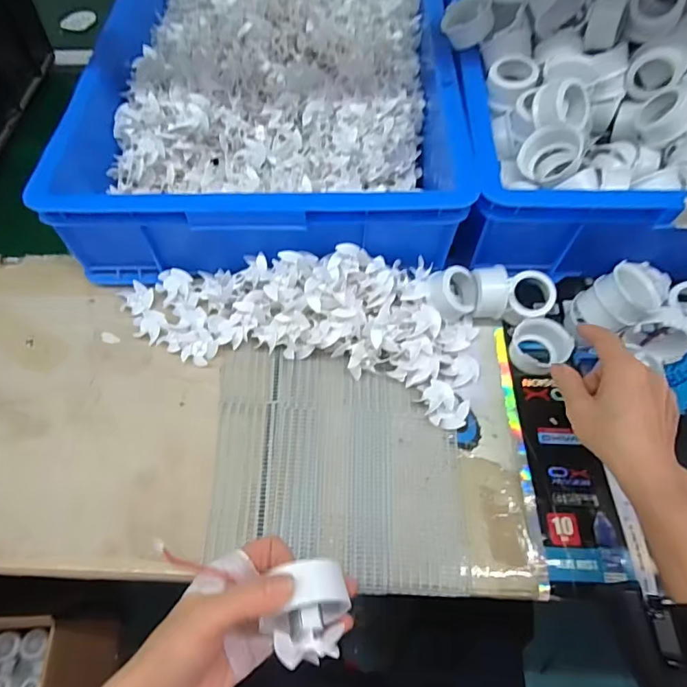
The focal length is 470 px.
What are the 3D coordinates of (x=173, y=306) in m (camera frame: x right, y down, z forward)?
(-0.186, -0.039, 0.511)

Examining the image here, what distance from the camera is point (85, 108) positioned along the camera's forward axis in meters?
0.527

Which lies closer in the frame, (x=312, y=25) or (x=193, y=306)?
(x=193, y=306)

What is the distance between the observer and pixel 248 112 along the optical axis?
61.3 cm

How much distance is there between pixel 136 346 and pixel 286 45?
0.440 meters

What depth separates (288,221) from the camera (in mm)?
449

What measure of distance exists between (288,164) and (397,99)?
14.6cm

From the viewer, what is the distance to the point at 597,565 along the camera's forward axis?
38.3cm

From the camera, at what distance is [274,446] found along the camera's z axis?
43.5 cm

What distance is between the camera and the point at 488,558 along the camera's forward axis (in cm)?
38.7

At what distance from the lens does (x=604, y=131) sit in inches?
23.04

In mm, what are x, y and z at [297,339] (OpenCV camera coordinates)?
(-47, -2, 476)

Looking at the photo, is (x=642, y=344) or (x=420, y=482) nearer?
(x=420, y=482)

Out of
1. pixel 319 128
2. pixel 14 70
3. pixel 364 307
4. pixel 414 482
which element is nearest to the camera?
pixel 414 482

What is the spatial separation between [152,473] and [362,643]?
30.60 inches

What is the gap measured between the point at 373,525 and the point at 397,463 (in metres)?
0.060

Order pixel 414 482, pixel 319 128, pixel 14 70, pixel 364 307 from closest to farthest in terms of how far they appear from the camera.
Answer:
1. pixel 414 482
2. pixel 364 307
3. pixel 319 128
4. pixel 14 70

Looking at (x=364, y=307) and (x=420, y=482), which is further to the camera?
(x=364, y=307)

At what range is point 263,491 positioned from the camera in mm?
411

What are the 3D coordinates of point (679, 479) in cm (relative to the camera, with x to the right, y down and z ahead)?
(23.0, 9.5, 33.8)

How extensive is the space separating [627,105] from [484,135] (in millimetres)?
204

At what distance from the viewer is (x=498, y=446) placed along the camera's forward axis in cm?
44.3

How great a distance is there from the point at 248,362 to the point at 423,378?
176 mm
